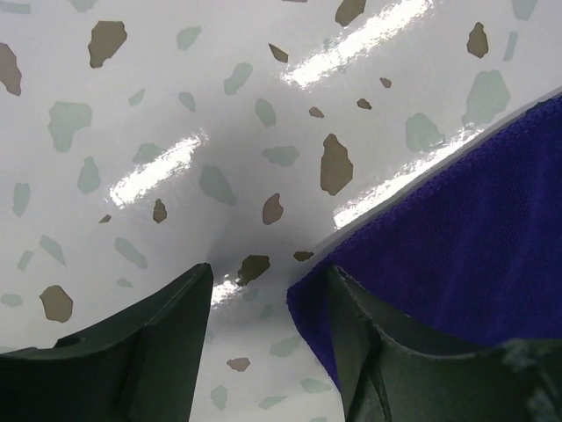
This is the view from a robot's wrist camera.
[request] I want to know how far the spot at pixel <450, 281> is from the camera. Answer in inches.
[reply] Somewhere near 6.2 inches.
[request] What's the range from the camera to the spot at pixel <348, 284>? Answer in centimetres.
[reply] I'd estimate 11.5 centimetres.
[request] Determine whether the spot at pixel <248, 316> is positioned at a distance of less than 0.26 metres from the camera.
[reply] Yes.
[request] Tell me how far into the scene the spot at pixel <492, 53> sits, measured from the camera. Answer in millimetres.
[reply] That's 135 millimetres.
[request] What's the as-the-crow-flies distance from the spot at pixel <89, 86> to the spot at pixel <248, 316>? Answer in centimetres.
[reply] About 11.8 centimetres apart.
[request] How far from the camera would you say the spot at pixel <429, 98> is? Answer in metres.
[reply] Maybe 0.138 metres.
